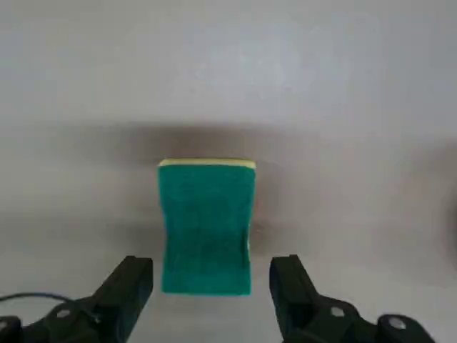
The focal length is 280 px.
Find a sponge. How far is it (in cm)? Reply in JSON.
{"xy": [207, 194], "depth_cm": 19.3}
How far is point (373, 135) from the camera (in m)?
0.215
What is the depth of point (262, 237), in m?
0.234
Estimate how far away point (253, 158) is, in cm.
21.7
